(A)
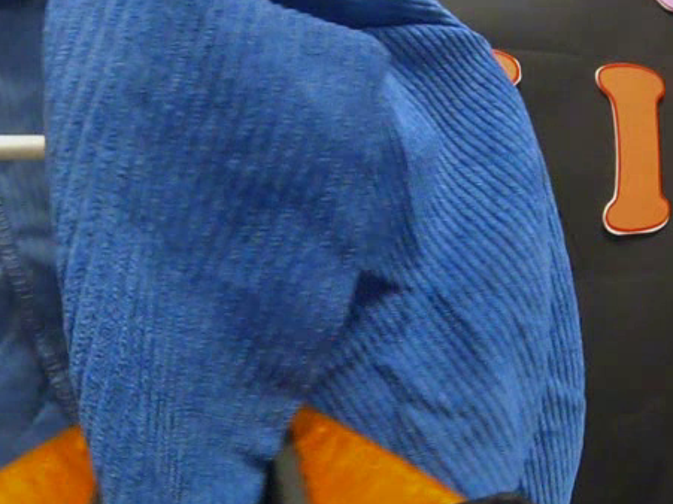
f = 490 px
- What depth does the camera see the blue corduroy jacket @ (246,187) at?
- 0.090 meters
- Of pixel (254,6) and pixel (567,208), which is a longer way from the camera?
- pixel (567,208)
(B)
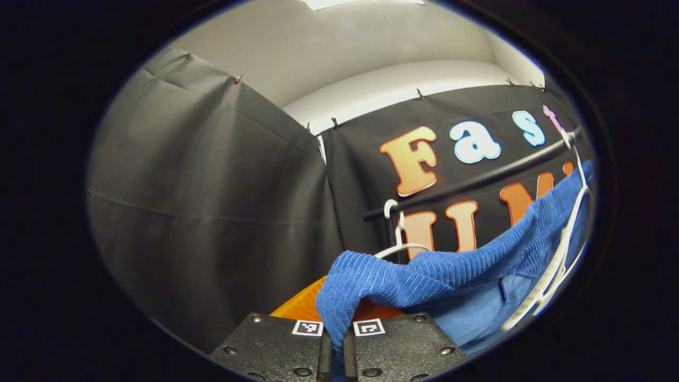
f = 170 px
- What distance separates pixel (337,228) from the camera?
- 0.772 meters
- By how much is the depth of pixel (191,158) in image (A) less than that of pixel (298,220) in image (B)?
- 0.486 meters
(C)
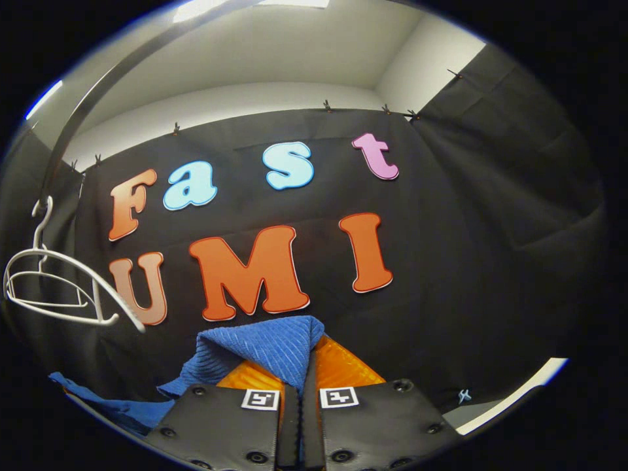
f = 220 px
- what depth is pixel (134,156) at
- 0.724 meters
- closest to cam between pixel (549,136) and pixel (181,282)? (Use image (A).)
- pixel (181,282)
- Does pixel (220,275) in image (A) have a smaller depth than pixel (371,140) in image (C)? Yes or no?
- yes
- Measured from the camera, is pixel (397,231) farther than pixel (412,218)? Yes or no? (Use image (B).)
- no
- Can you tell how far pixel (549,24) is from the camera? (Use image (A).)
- 0.645 meters
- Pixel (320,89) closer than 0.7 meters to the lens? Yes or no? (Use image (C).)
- no
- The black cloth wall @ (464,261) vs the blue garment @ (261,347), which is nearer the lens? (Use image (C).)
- the blue garment
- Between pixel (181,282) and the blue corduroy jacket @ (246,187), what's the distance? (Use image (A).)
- 0.024 meters
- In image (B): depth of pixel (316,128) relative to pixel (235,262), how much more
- 0.745 meters
